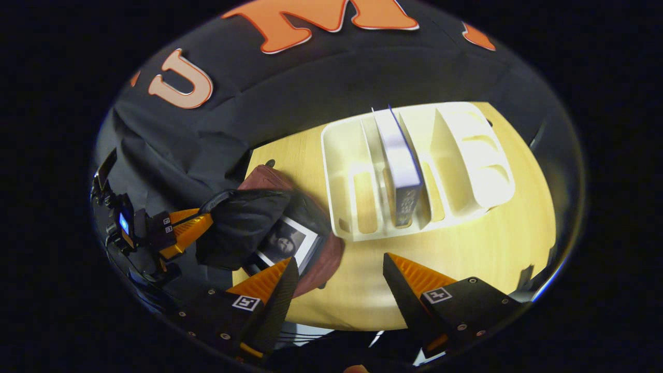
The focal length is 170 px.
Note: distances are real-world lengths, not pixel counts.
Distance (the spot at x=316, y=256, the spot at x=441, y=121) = 17.0 inches
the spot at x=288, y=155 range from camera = 24.3 inches
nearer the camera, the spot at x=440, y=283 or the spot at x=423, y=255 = the spot at x=440, y=283
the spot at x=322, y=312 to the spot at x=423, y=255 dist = 12.4 inches
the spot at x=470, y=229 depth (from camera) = 11.1 inches
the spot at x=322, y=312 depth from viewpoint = 13.5 inches
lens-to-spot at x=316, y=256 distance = 14.5 inches
